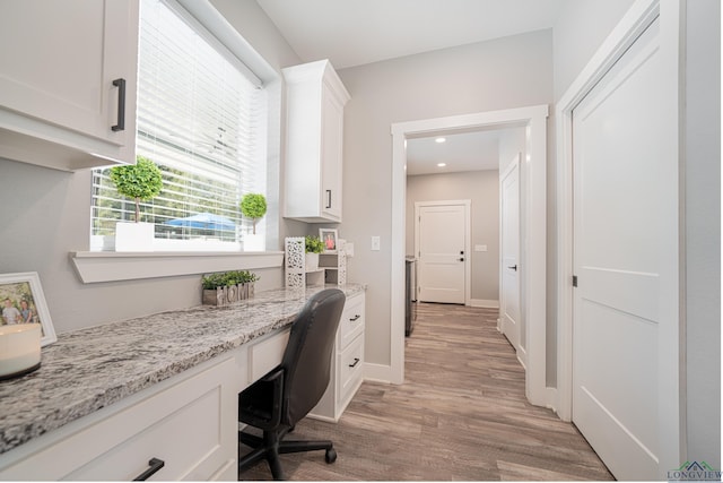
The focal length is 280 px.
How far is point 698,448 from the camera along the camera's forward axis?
0.81 meters

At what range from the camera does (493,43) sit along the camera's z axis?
84.0 inches

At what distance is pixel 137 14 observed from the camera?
0.90 meters

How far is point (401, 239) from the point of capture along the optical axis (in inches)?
90.7

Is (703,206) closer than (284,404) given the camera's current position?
Yes

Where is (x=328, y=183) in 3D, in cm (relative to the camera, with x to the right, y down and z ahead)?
(-26, -44, 218)

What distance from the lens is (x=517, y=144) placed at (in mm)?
2922

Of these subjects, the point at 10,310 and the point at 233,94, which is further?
the point at 233,94

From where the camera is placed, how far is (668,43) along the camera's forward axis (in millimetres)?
926

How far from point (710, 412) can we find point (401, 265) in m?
1.67

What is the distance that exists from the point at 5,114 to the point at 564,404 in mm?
2730

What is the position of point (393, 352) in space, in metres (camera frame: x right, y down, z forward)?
(0.26, 0.89, 2.28)

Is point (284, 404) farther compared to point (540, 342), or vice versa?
point (540, 342)

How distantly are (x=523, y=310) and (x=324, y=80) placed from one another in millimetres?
2651

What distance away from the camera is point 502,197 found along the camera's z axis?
3.97m

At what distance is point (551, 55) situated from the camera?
6.63ft

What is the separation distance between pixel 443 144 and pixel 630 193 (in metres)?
3.22

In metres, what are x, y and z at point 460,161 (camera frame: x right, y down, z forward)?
(1.76, -1.43, 5.03)

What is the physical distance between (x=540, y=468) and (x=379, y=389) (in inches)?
42.5

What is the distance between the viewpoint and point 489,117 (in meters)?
2.10

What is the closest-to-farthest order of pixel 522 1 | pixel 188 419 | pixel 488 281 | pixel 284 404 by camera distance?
1. pixel 188 419
2. pixel 284 404
3. pixel 522 1
4. pixel 488 281

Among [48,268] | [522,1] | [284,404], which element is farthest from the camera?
[522,1]

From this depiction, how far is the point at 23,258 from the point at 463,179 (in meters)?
5.94
